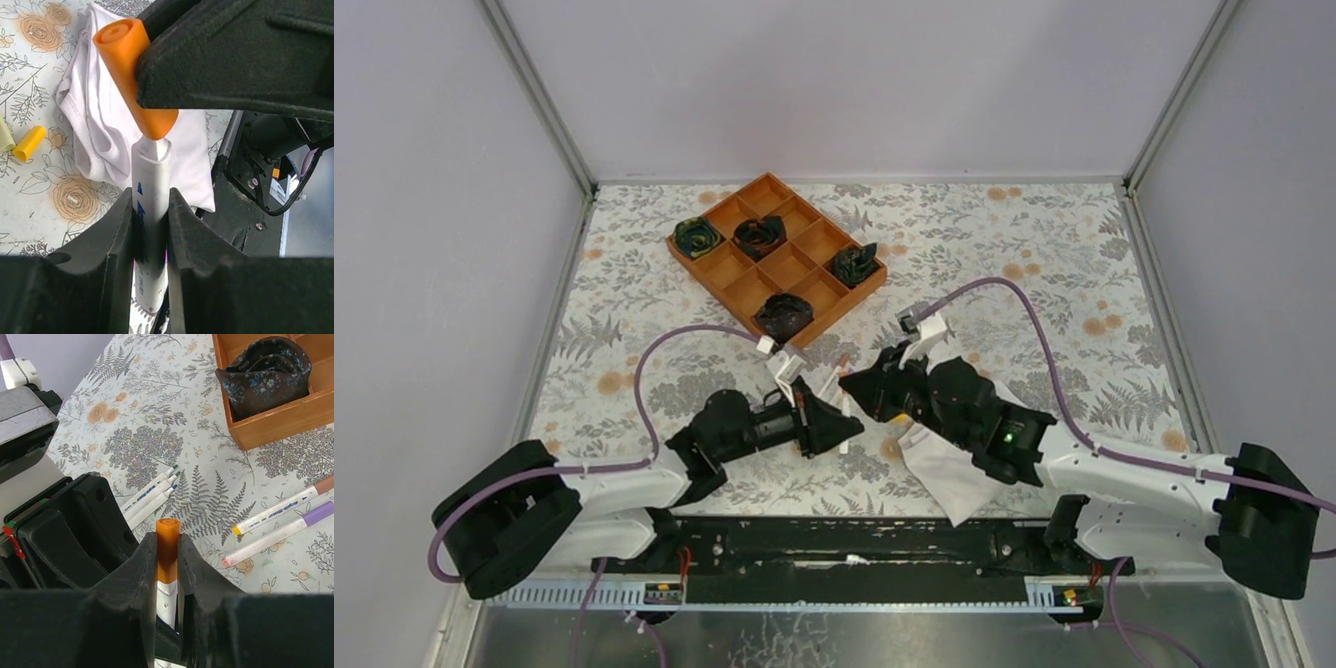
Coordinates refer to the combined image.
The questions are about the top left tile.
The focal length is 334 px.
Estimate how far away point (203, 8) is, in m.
0.075
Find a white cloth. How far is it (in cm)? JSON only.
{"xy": [90, 110], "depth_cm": 29.3}
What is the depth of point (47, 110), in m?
0.289
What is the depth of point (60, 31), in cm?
34.2
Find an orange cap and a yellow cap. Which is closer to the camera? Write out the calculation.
Orange cap: pixel (129, 79), depth ≈ 7.7 cm
Yellow cap: pixel (30, 141), depth ≈ 25.4 cm
Comparison: 7.7 < 25.4
Closer to the camera: orange cap
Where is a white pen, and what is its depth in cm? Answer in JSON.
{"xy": [150, 187], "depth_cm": 10.3}
